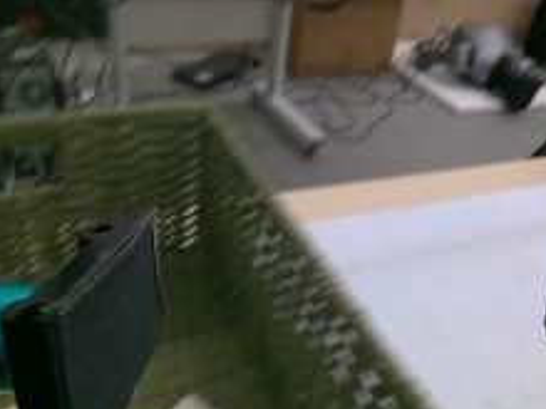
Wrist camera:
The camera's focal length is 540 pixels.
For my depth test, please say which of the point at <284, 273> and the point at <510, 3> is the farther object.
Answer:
The point at <510, 3>.
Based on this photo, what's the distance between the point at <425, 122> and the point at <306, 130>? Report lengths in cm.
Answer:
63 centimetres.
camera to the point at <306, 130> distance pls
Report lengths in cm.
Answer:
191 centimetres.
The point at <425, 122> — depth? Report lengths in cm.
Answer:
225 centimetres.
